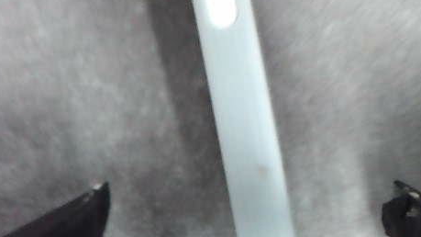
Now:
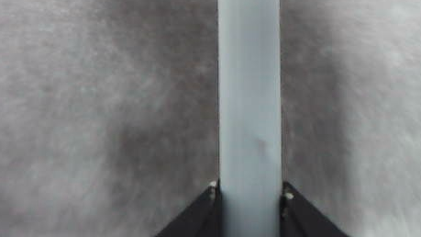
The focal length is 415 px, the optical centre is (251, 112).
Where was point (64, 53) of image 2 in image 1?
[49, 101]
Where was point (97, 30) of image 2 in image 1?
[77, 67]
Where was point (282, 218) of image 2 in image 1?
on the gripper
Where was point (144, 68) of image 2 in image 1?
[137, 96]
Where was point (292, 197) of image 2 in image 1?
on the gripper
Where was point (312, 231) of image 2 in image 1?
on the gripper
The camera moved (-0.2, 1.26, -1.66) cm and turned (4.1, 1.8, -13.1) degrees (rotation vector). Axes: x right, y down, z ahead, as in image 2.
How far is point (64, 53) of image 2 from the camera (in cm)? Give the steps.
In image 1: (49, 101)
Lens distortion: small
Without the rotation = (49, 101) rotated by (-4.1, -1.8, 13.1) degrees = (38, 83)
Disparity in y = 83 - 53 = 30 px
Pixels from centre = 83 - 112 = -29 px
Depth = (focal length * move down - pixels from centre * move ahead) / disparity = (415 * 1.26 - (-29) * (-1.66)) / 30 = (522.9 - 48.14) / 30 = 474.76 / 30 = 15.8 cm
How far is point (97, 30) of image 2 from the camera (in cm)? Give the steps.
In image 1: (77, 67)
Lens distortion: small
Without the rotation = (77, 67) rotated by (-4.1, -1.8, 13.1) degrees = (75, 56)
Disparity in y = 56 - 30 = 26 px
Pixels from centre = 56 - 112 = -56 px
Depth = (focal length * move down - pixels from centre * move ahead) / disparity = (415 * 1.26 - (-56) * (-1.66)) / 26 = (522.9 - 92.96) / 26 = 429.94 / 26 = 16.5 cm
